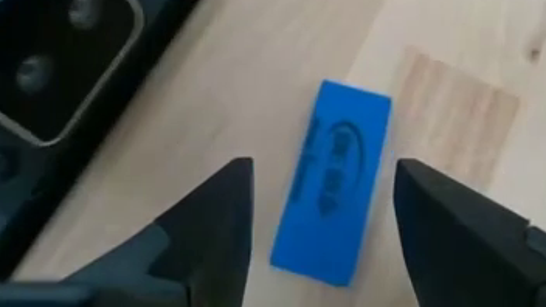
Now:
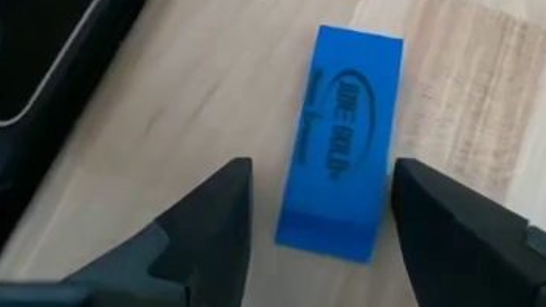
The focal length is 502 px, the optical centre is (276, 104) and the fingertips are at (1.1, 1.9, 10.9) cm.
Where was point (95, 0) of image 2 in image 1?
[128, 43]
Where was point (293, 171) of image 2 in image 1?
[289, 205]
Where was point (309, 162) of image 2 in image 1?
[303, 198]
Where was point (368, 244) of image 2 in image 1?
[350, 269]
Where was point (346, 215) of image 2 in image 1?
[332, 244]
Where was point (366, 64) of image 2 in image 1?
[359, 117]
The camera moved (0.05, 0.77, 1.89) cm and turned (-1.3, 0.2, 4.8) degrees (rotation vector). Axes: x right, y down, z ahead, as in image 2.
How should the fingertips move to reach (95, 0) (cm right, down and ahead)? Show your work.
Same point in image 1: (128, 43)
Lens distortion: small
Corrected for the turn = (128, 43) rotated by (1.3, -0.2, -4.8) degrees = (121, 44)
Disparity in y = 44 − 0 = 44 px
Pixels from centre = 44 − 104 = -60 px
Depth = (focal length × move down − pixels from centre × move ahead) / disparity = (502 × 0.77 − (-60) × 1.89) / 44 = (386.54 − (-113.4)) / 44 = 499.94 / 44 = 11.4 cm
Right of the camera = (x − centre x) × depth / focal length = (95 − 276) × 11.4 / 502 = -4.1 cm
Down from the camera = (y − centre y) × depth / focal length = (0 − 104) × 11.4 / 502 = -2.4 cm
Offset = (right, down, depth) − fingertips = (-4.1, -2.4, 11.4) − (1.1, 1.9, 10.9) = (-5.2, -4.3, 0.5) cm
Is that point where the fingertips would close? no
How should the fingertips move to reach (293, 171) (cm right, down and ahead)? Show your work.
Same point in image 1: (289, 205)
Lens distortion: small
Corrected for the turn = (289, 205) rotated by (1.3, -0.2, -4.8) degrees = (295, 192)
Disparity in y = 192 − 171 = 21 px
Pixels from centre = 192 − 104 = 88 px
Depth = (focal length × move down − pixels from centre × move ahead) / disparity = (502 × 0.77 − 88 × 1.89) / 21 = (386.54 − 166.32) / 21 = 220.22 / 21 = 10.5 cm
Right of the camera = (x − centre x) × depth / focal length = (293 − 276) × 10.5 / 502 = 0.4 cm
Down from the camera = (y − centre y) × depth / focal length = (171 − 104) × 10.5 / 502 = 1.4 cm
Offset = (right, down, depth) − fingertips = (0.4, 1.4, 10.5) − (1.1, 1.9, 10.9) = (-0.7, -0.5, -0.4) cm
Is that point where the fingertips would close? yes
